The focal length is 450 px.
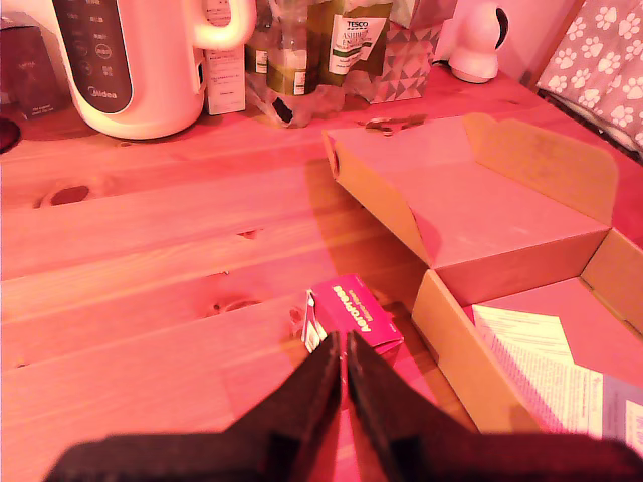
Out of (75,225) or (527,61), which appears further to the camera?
(527,61)

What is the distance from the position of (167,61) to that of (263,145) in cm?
15.4

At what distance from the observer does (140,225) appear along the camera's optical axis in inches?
18.37

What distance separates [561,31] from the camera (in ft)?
2.687

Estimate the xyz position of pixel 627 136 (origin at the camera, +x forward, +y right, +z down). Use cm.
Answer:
(71.6, 47.6, -17.2)

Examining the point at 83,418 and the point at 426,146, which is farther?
the point at 426,146

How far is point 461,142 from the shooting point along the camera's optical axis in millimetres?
577

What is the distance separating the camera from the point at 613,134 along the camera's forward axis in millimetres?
735

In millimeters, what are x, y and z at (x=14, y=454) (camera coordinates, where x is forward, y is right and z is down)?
(295, -203, 137)

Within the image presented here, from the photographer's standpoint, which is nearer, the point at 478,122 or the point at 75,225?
the point at 75,225

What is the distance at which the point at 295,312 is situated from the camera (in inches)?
15.69

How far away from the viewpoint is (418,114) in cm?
70.6

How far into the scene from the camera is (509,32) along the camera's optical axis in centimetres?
81.1

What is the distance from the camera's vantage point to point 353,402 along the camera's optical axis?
107 millimetres

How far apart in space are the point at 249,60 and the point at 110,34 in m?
0.206

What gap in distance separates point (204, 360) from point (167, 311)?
0.203 feet

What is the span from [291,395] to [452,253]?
1.084 feet

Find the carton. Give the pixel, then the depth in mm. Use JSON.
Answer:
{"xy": [355, 313], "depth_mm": 313}
